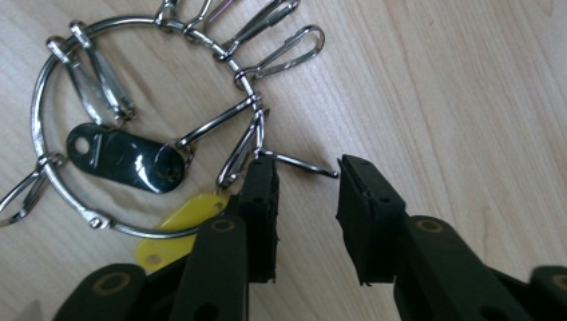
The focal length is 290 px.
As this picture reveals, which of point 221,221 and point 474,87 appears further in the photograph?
point 474,87

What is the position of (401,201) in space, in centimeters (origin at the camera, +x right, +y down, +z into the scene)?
(3.0, 1.0, 7.3)

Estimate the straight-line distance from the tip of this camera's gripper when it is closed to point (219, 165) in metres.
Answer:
0.038

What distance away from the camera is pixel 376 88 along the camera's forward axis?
0.407 ft

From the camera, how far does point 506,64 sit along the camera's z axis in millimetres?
127

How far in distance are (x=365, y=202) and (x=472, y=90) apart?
92 millimetres

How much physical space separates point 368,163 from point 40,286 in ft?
0.492

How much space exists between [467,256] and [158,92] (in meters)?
0.114

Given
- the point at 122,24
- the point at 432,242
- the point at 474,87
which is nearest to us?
the point at 432,242

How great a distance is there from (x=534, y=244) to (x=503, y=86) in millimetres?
86

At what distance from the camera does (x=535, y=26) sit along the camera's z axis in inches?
4.92

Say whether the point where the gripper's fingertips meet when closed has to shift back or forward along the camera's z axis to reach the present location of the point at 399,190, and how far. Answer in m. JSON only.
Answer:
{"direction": "forward", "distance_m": 0.023}

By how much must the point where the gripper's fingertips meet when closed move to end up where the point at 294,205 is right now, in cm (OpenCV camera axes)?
(-0.3, 1.4, 2.0)

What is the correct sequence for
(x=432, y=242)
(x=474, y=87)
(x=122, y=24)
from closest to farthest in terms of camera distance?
(x=432, y=242)
(x=122, y=24)
(x=474, y=87)

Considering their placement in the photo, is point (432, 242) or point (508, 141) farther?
point (508, 141)

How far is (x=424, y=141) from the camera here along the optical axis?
0.131 m

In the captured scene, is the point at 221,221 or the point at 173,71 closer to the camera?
the point at 221,221

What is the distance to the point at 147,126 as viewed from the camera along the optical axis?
0.387 feet

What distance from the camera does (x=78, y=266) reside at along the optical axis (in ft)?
0.419

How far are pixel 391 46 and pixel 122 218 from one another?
0.446 ft

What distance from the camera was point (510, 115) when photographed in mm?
133

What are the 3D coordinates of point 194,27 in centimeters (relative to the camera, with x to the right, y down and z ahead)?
(-3.4, -5.1, 11.1)

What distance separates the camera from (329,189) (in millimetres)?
132

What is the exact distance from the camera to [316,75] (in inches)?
4.74

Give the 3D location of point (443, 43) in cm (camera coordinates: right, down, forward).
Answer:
(6.8, -5.0, 12.3)

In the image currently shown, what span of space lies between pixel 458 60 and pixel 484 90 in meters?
0.019

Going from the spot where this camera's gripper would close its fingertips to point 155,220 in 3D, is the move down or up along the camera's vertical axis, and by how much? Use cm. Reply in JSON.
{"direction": "down", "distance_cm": 2.0}
